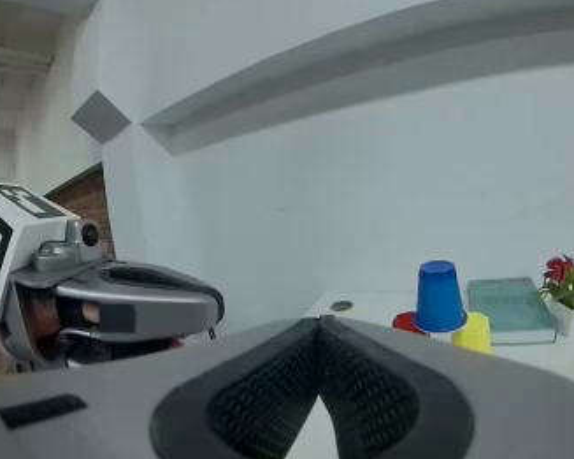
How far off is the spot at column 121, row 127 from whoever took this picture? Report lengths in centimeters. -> 106.2
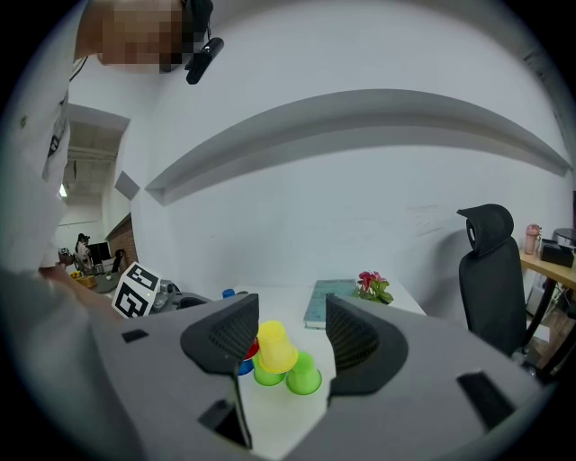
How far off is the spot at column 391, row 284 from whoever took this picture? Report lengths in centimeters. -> 46.8
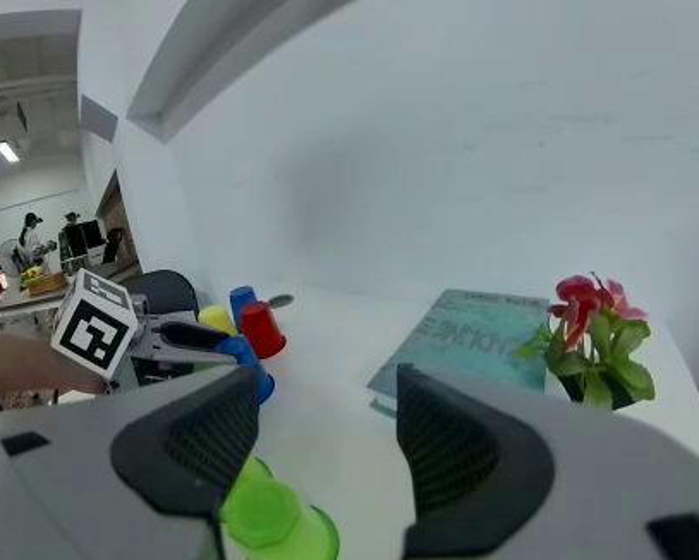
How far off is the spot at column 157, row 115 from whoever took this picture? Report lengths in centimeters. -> 83.3
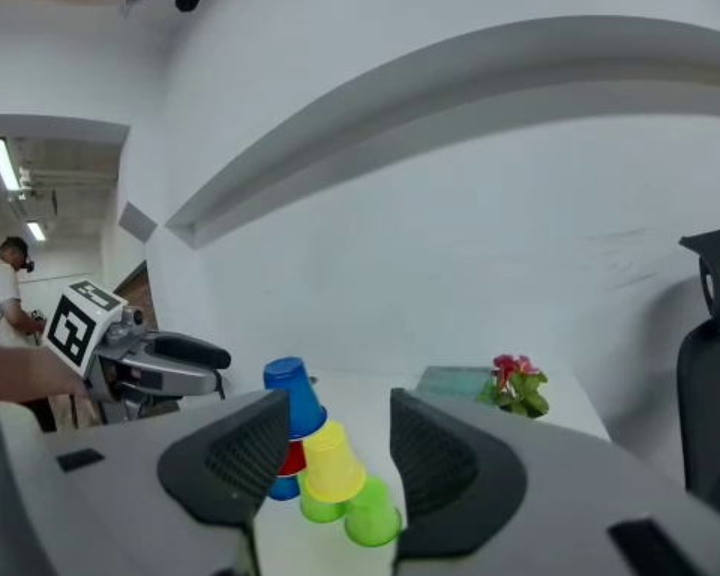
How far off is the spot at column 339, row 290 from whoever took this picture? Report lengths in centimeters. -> 66.7
